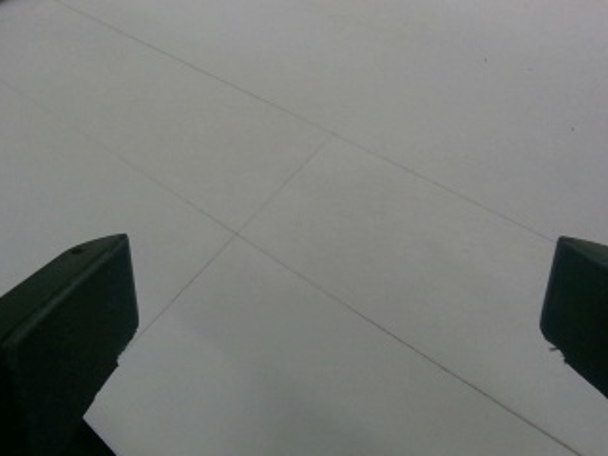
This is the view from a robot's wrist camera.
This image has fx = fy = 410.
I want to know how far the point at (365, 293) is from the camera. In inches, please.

8.0 inches

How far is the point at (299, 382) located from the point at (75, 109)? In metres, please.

0.240 metres

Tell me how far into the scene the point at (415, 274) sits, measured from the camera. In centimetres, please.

20.9 centimetres

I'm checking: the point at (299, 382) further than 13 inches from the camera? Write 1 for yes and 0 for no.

0

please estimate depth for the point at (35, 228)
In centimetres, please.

22.9 centimetres

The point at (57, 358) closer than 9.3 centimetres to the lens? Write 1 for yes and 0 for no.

1

